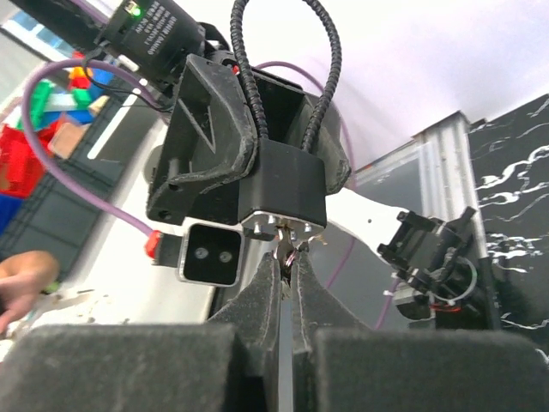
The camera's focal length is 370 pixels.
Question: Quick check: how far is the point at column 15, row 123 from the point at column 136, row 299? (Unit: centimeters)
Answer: I'd say 131 centimeters.

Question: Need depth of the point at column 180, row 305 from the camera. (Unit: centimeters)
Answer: 230 centimeters or so.

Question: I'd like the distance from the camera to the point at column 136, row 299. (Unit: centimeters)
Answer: About 214 centimeters from the camera.

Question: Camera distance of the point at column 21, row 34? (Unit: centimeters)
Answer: Roughly 259 centimeters.

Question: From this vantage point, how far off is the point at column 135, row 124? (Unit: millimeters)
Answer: Roughly 874 millimeters from the viewpoint.

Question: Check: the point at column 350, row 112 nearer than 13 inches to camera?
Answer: no

